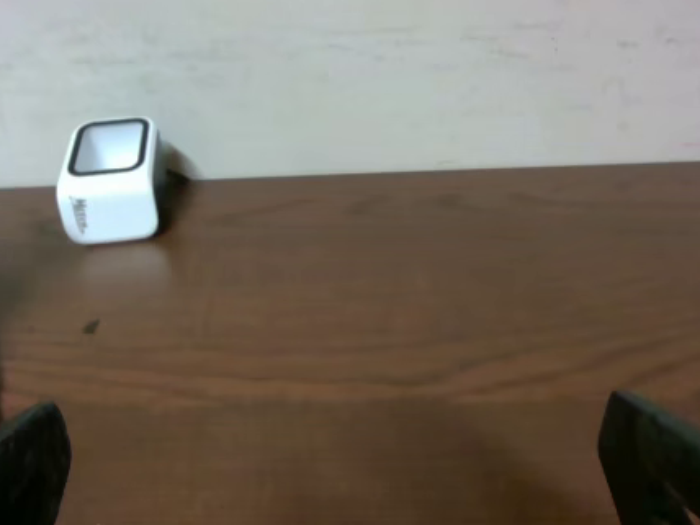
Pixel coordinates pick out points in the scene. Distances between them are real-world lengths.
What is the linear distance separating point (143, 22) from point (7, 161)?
24.6 centimetres

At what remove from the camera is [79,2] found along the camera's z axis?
51.3 centimetres

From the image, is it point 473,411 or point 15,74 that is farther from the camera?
point 15,74

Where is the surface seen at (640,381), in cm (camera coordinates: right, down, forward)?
(17.3, 7.1, 32.5)

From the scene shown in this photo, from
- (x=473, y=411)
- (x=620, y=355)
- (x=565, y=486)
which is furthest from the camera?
(x=620, y=355)

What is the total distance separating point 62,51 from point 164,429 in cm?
44.2

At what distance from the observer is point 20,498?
0.255 feet

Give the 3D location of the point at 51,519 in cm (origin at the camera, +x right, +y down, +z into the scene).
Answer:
(-5.0, 4.3, 8.6)

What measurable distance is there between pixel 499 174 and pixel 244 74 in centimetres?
29.6

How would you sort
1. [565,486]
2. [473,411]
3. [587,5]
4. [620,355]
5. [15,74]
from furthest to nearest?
1. [15,74]
2. [587,5]
3. [620,355]
4. [473,411]
5. [565,486]

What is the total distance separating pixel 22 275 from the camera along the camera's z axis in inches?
17.84

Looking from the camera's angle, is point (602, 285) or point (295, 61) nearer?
point (602, 285)

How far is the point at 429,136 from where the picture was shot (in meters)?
0.586

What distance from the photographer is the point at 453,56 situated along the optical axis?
1.777 feet

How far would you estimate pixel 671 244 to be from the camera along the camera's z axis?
1.491 feet

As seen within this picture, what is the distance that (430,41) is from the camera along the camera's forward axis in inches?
21.01

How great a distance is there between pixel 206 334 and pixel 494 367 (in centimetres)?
19.7

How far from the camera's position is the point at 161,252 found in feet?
1.565

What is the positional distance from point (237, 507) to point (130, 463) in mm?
70

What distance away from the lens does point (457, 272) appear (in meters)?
0.430

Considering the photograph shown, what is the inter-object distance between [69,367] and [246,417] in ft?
0.450

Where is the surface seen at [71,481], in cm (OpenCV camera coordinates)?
(-14.9, 11.7, 27.7)

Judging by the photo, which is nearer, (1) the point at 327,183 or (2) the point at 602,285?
(2) the point at 602,285
